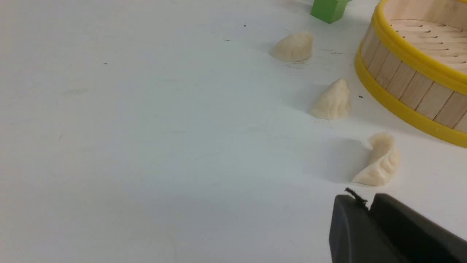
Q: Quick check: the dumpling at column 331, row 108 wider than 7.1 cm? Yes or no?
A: No.
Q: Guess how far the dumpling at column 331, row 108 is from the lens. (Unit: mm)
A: That's 329 mm.
